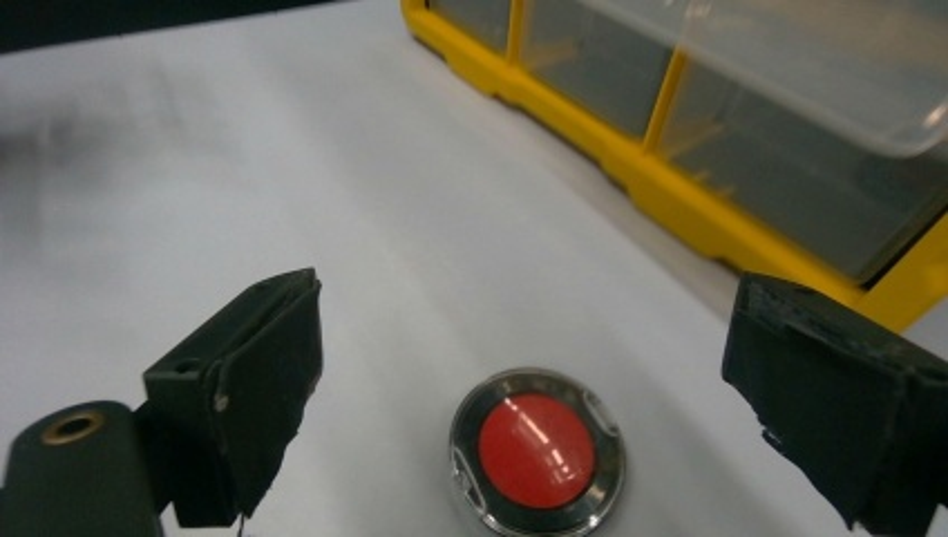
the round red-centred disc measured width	3.9 cm
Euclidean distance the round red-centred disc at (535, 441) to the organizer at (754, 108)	16.5 cm
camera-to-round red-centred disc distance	16.9 cm
